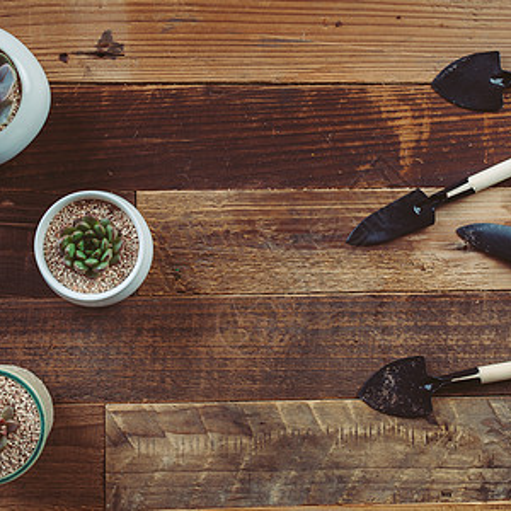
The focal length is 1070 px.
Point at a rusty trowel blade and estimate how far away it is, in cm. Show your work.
Location: (394, 220)
Opposite edges: (346, 241), (433, 206)
Size in the image = √((433 - 346)² + (241 - 206)²) = 94 px
Physical size ≈ 6.2 cm
Distance = focal length × physical size / size in the image = 1070 × 6.2 / 94 = 70.6 cm
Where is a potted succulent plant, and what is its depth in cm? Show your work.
Location: (92, 247)
Opposite edges: (38, 225), (149, 269)
Size in the image = √((149 - 38)² + (269 - 225)²) = 119 px
Physical size ≈ 7.5 cm
Distance = focal length × physical size / size in the image = 1070 × 7.5 / 119 = 67.4 cm
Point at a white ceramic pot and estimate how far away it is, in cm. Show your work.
Location: (130, 278)
Opposite edges: (36, 232), (149, 269)
Size in the image = √((149 - 36)² + (269 - 232)²) = 119 px
Physical size ≈ 7.5 cm
Distance = focal length × physical size / size in the image = 1070 × 7.5 / 119 = 67.4 cm
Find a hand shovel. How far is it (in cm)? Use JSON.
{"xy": [419, 387], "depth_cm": 69.4}
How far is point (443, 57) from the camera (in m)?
0.716
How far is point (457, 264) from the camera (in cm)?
70.8
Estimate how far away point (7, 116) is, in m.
0.659
